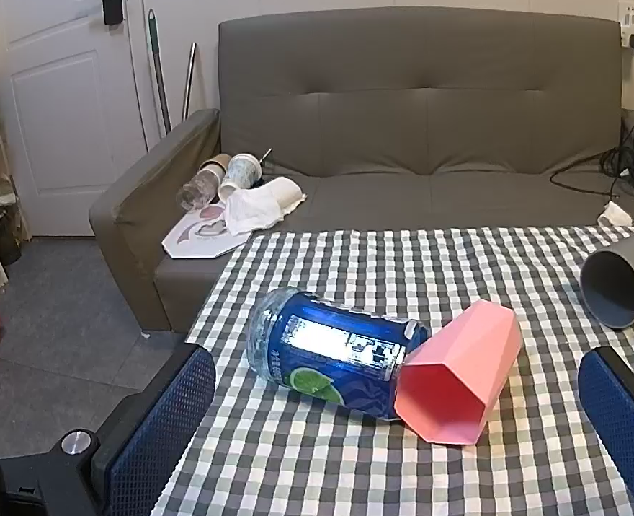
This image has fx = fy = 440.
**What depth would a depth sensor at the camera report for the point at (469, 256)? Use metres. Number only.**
0.435

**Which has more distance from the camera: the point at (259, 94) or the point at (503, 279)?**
point at (259, 94)

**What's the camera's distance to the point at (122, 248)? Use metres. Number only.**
0.862

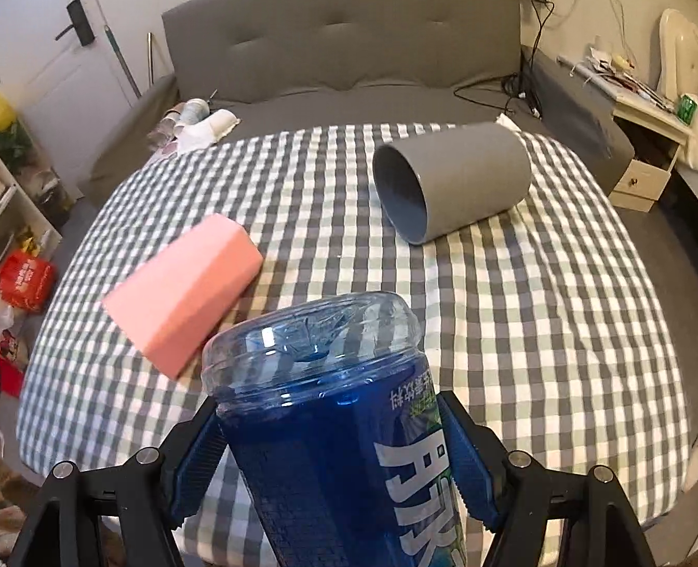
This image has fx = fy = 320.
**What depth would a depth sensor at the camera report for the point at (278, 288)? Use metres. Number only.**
0.211

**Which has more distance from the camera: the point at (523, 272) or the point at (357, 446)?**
point at (523, 272)

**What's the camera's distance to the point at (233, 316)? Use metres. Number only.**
0.201

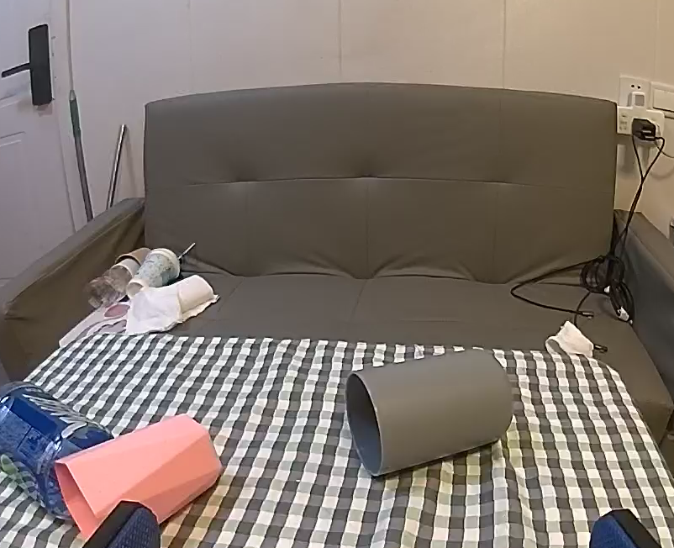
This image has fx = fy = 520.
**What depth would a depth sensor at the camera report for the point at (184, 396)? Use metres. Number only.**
0.426

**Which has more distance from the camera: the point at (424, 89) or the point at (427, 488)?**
point at (424, 89)

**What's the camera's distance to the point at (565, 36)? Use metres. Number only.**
1.086

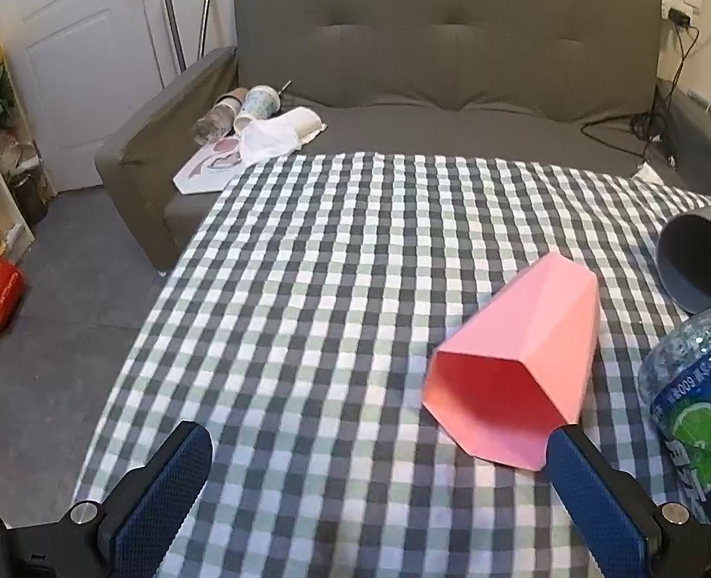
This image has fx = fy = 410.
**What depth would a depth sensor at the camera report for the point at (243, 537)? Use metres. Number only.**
0.149

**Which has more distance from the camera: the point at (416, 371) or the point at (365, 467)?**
point at (416, 371)

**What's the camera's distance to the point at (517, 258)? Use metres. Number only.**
0.258

